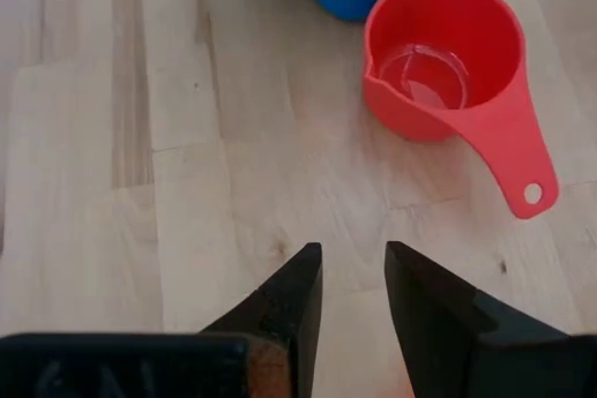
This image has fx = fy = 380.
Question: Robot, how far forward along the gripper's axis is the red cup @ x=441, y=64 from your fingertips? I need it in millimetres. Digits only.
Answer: 161

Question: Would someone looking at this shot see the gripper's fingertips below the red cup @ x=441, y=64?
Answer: yes

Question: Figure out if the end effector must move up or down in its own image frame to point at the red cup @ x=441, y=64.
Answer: up

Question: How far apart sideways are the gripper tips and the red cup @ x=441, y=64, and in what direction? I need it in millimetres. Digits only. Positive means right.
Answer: 69

